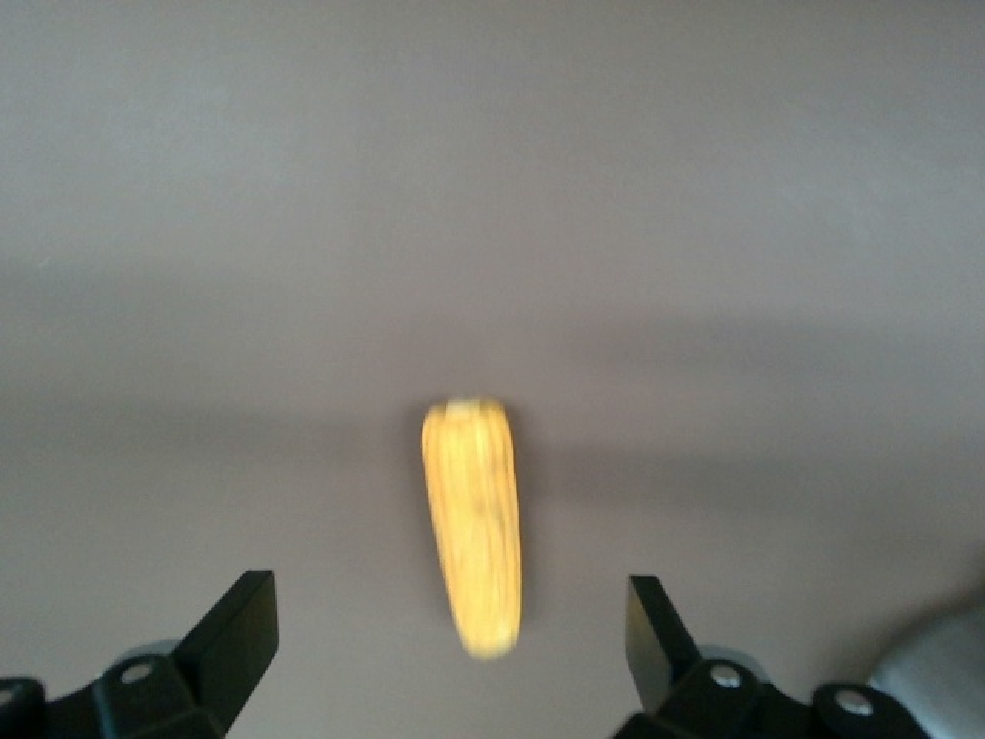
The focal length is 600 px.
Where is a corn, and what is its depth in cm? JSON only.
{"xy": [476, 524], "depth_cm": 33.5}
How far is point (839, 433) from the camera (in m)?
0.361
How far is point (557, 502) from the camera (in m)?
0.376
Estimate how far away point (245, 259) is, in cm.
34.1
